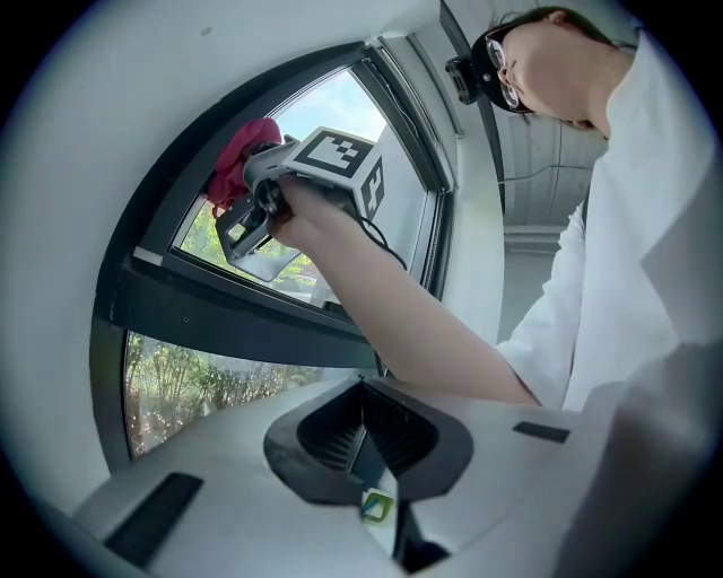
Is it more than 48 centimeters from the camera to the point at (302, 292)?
no

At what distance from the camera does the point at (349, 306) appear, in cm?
14.0 centimeters

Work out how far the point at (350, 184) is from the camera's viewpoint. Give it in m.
0.111 meters

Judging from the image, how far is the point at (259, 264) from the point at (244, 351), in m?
0.117 meters

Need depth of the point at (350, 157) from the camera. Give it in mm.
115 millimeters

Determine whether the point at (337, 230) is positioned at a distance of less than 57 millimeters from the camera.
no

